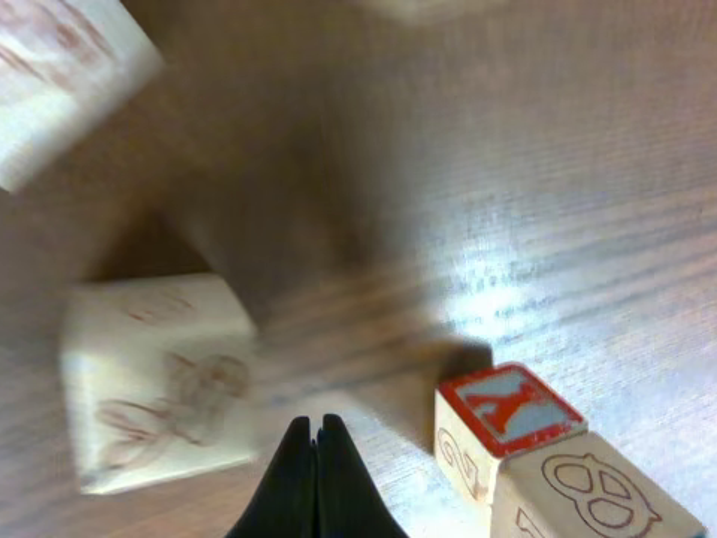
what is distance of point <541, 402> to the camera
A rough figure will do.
About 14 cm.
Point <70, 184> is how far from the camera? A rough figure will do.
Around 9 cm.
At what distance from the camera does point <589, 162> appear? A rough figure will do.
15 cm.
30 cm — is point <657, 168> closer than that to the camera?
yes
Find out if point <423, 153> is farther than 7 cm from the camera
yes
